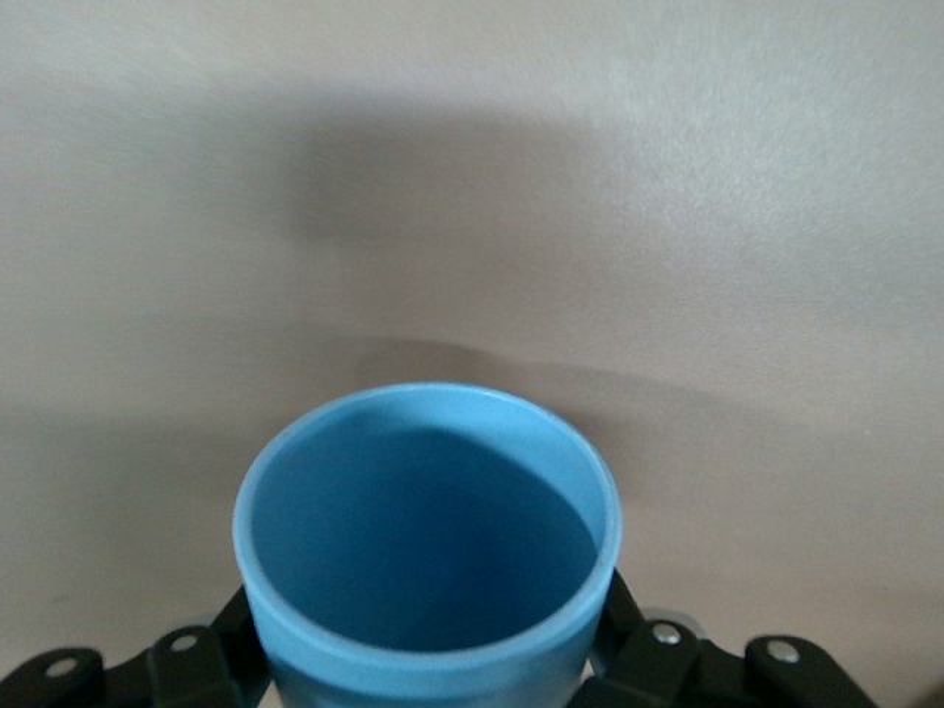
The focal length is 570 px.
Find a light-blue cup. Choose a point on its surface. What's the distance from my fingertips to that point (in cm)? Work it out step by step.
Where the fingertips would meet: pixel (438, 564), depth ≈ 16.4 cm
Light-blue cup: pixel (428, 530), depth ≈ 16.8 cm
Forward = object depth - fingertip depth = 16.8 - 16.4 = 0.4 cm
Right of the fingertips ≈ -0.3 cm
Down from the fingertips ≈ -0.8 cm
Distance = √(forward² + right² + down²) = √(0.4² + (-0.3)² + (-0.8)²) = 0.9 cm
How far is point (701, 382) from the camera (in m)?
0.181
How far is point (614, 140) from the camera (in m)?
0.159
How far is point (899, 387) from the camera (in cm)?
17.4
